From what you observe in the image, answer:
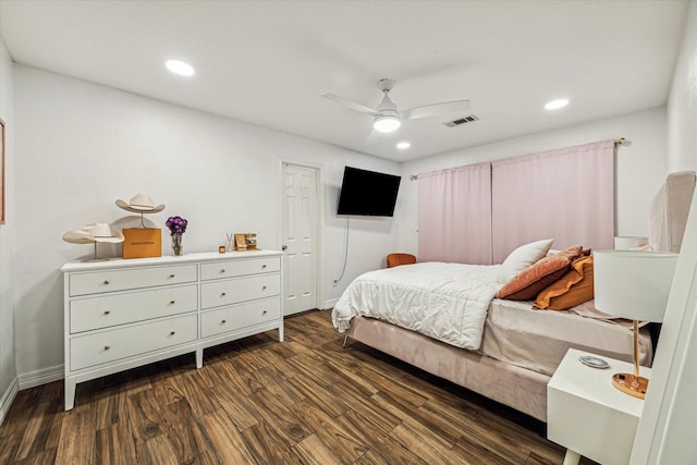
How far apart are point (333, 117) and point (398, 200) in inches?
96.4

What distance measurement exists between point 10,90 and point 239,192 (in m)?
1.78

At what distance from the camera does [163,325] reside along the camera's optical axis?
7.41ft

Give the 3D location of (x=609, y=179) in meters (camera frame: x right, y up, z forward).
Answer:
(2.87, 0.59, 3.06)

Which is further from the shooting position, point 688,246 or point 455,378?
point 455,378

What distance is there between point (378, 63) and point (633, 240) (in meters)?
2.87

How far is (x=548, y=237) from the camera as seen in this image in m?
3.46

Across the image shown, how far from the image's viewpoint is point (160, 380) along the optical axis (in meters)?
2.24

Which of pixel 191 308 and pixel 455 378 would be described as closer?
pixel 455 378

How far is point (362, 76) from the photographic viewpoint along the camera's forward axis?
2275 millimetres

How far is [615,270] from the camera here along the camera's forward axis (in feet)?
3.54

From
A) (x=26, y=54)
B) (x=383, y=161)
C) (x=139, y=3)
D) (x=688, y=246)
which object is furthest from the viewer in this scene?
(x=383, y=161)

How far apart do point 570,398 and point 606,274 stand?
55cm

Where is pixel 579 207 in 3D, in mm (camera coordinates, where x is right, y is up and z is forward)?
(2699, 292, 3240)

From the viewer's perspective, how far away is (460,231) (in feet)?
14.0

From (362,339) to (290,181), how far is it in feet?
7.40

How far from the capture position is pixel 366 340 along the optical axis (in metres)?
2.63

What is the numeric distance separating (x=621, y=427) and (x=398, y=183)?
405 centimetres

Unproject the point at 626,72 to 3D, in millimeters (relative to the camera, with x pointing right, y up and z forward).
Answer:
(2210, 1272, 2207)

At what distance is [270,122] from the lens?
3.27 metres

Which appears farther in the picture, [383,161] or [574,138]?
[383,161]

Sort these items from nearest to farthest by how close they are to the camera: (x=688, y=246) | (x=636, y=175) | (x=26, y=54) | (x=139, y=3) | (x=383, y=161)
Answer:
(x=688, y=246), (x=139, y=3), (x=26, y=54), (x=636, y=175), (x=383, y=161)

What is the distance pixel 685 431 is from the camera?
1.99 ft
